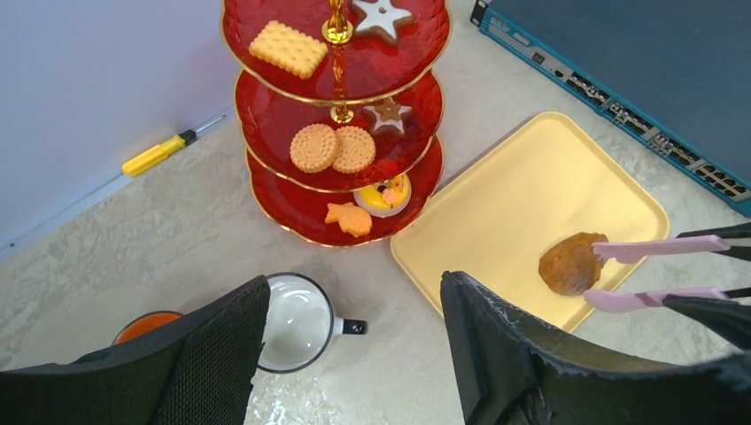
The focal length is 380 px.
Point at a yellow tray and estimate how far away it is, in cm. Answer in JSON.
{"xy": [545, 189], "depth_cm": 48.9}
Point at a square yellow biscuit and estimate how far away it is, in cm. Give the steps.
Pixel: (285, 48)
Endpoints: (257, 34), (319, 63)
Apparent span = sqrt((319 - 257)**2 + (63 - 34)**2) = 68 px
Actual span ~ 4.8 cm
Depth = focal length * actual span / apparent span = 380 * 4.8 / 68 = 26.8 cm
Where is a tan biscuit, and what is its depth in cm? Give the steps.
Pixel: (355, 157)
Endpoints: (342, 148), (374, 152)
Apparent span = sqrt((374 - 342)**2 + (152 - 148)**2) = 32 px
Actual span ~ 3.1 cm
Depth = focal length * actual span / apparent span = 380 * 3.1 / 32 = 36.8 cm
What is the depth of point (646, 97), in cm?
48.9
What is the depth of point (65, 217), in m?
0.460
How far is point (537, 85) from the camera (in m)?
0.539
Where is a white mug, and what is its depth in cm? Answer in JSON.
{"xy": [304, 323], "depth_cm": 36.3}
